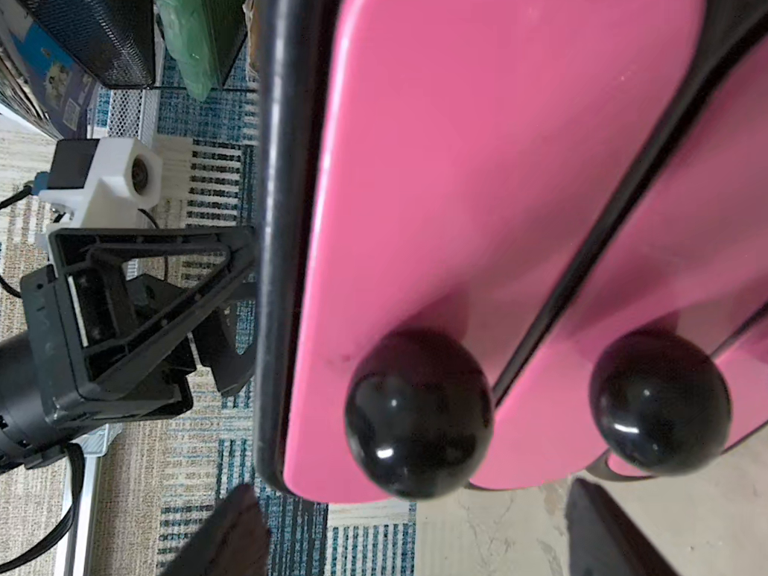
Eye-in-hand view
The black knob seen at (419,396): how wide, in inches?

1.1 in

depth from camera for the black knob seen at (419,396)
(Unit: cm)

9.5 cm

